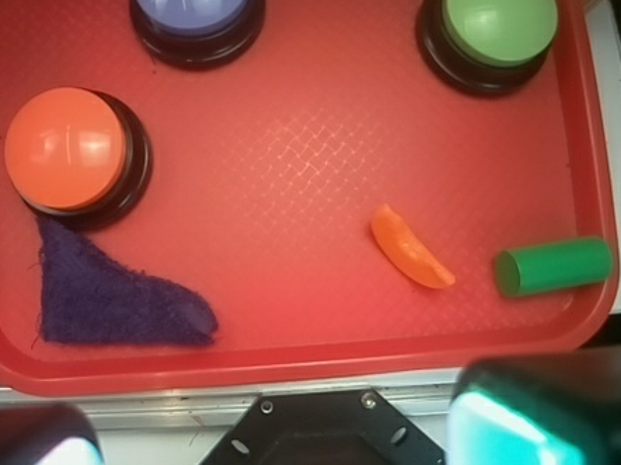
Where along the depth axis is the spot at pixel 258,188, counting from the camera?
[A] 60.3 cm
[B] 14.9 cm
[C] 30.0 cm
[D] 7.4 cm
C
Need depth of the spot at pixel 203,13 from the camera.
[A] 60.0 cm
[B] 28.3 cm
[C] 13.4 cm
B
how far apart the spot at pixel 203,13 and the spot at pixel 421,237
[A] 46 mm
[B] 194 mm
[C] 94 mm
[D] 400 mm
B
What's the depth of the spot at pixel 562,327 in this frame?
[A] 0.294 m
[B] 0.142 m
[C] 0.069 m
A
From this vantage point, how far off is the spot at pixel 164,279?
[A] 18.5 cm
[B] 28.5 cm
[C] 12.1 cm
B
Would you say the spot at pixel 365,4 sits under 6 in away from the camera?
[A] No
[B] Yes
A
